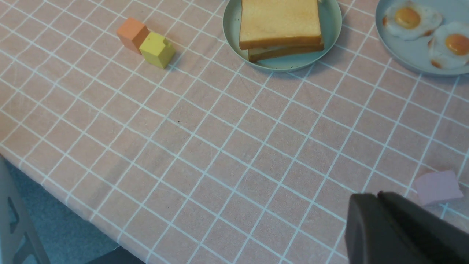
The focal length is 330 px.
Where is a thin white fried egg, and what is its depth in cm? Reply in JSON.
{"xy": [411, 19], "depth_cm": 52.7}
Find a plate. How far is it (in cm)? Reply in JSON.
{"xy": [287, 63], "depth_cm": 52.1}
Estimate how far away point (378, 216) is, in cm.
9.4
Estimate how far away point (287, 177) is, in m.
0.453
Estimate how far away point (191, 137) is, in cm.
48.6
